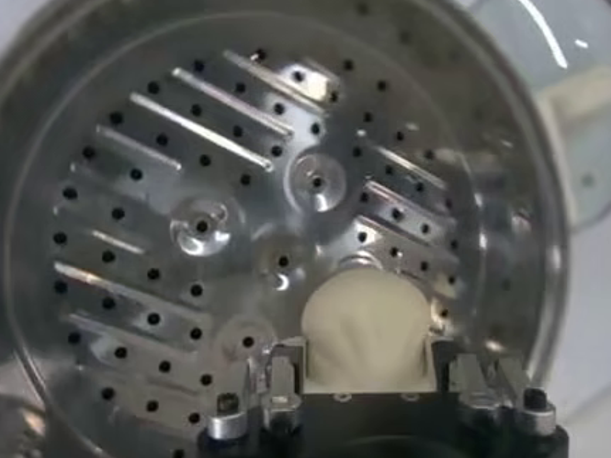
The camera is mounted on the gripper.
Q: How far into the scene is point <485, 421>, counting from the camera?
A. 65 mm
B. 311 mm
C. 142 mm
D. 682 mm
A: C
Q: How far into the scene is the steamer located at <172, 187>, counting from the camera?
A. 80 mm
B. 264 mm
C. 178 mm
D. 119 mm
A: B
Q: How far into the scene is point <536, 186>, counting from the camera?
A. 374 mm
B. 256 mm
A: B
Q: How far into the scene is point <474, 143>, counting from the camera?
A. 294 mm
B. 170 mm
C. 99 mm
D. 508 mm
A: A
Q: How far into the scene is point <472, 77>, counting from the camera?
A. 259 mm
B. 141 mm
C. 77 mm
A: A
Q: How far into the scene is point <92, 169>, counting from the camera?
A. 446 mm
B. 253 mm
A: B
